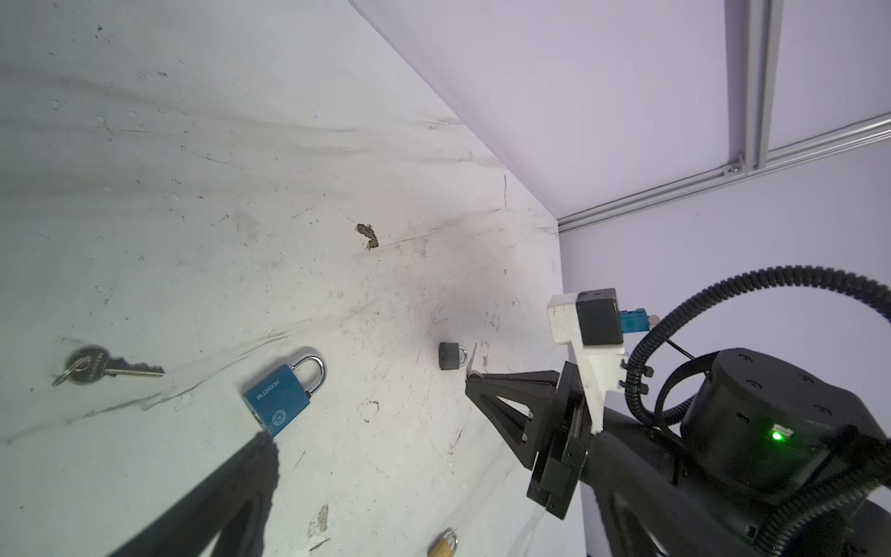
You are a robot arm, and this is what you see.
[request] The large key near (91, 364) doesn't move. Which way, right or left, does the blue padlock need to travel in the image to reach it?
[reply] left
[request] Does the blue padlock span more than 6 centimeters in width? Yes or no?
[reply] No.
